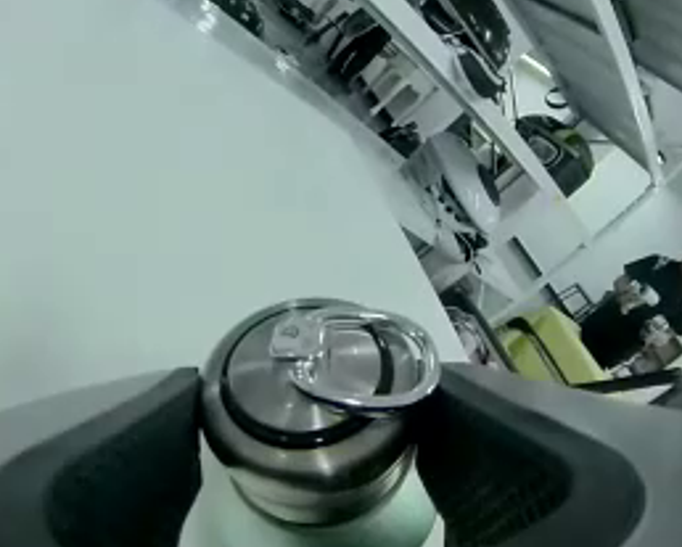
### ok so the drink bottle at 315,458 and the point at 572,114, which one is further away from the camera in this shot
The point at 572,114, I'd say.

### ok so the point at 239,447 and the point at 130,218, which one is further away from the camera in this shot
The point at 130,218, I'd say.

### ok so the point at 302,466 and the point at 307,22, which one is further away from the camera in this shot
The point at 307,22, I'd say.

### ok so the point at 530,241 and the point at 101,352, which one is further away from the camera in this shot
The point at 530,241, I'd say.

